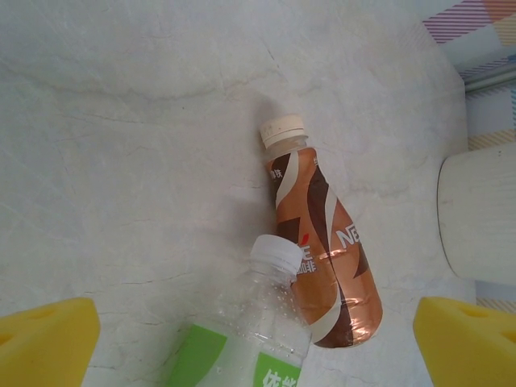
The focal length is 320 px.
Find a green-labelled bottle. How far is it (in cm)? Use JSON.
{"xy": [243, 347], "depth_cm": 15.1}
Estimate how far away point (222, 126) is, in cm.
22.2
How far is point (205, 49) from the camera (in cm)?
21.7
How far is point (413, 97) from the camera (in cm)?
47.6
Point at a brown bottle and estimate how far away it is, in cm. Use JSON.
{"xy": [322, 251], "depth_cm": 20.7}
